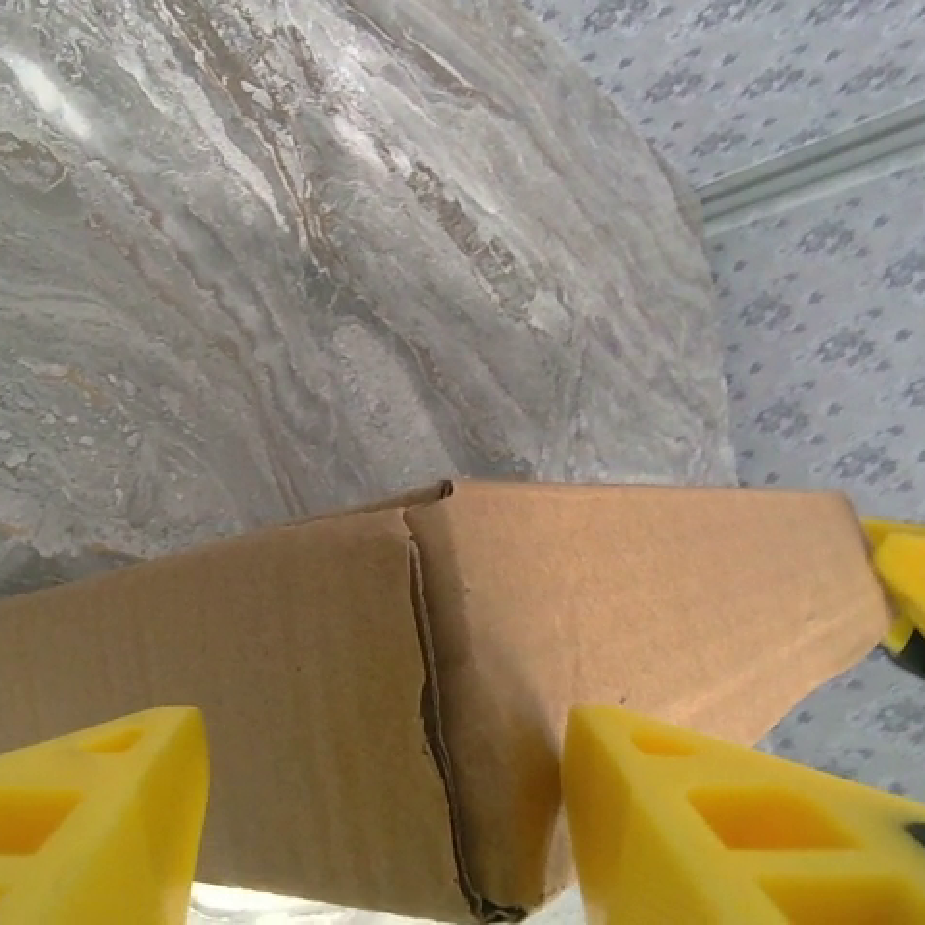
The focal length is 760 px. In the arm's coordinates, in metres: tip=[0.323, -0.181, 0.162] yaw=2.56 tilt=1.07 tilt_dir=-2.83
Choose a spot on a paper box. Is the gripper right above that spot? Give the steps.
Paper box: at (326, 656)
Spot straight below the gripper: (377, 747)
Error right in the picture ≈ 0.001 m
Error up in the picture ≈ 0.011 m
Picture right, in the arm's axes = (cos(yaw), sin(yaw)) = (cos(2.56), sin(2.56)) = (-0.836, 0.549)
Picture up, in the arm's axes = (-sin(yaw), cos(yaw)) = (-0.549, -0.836)
Move = error right × picture right + error up × picture up = 0.001 × (-0.836, 0.549) + 0.011 × (-0.549, -0.836) = (-0.007, -0.009) m
New position = tip + move = (0.323, -0.181) + (-0.007, -0.009) = (0.316, -0.190) m
Length of the move = √((-0.007)² + (-0.009)²) = 0.011 m
Lined up (within 0.02 m)? 0.011 < 0.02, so yes
